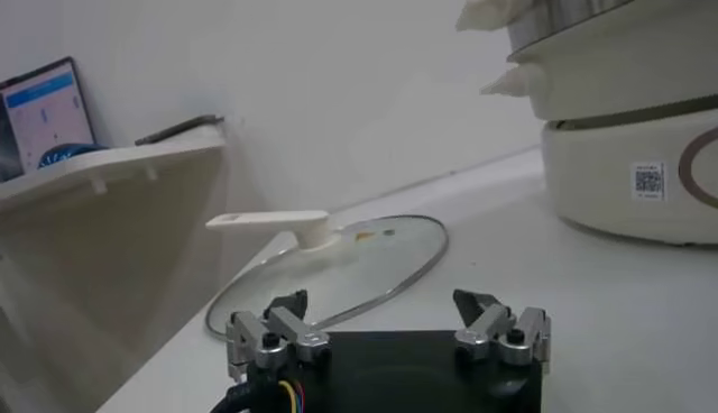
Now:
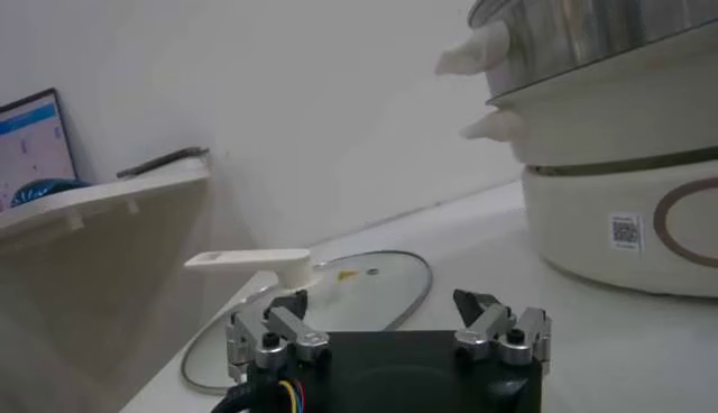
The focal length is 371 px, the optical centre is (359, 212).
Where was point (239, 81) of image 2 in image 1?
[253, 46]
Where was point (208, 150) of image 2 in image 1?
[223, 119]
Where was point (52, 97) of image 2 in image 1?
[69, 65]
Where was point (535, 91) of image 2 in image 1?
[560, 39]
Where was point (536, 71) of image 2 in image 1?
[562, 18]
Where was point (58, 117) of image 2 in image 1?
[76, 86]
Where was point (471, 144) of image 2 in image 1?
[488, 110]
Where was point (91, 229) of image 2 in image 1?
[112, 197]
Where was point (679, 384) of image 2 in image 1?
[695, 324]
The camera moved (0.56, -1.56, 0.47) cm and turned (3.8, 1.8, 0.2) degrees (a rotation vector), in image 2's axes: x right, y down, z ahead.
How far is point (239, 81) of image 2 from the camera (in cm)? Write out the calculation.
In image 1: (253, 46)
Lens distortion: small
Corrected for the turn = (253, 46) rotated by (-3.8, -1.8, -0.2) degrees = (243, 74)
Parallax in y = 74 − 81 = -7 px, too small to triangulate
Estimated depth ≈ 71.7 cm
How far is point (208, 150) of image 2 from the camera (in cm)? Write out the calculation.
In image 1: (223, 119)
Lens distortion: small
Corrected for the turn = (223, 119) rotated by (-3.8, -1.8, -0.2) degrees = (211, 144)
Parallax in y = 144 − 150 = -6 px, too small to triangulate
Estimated depth ≈ 74.5 cm
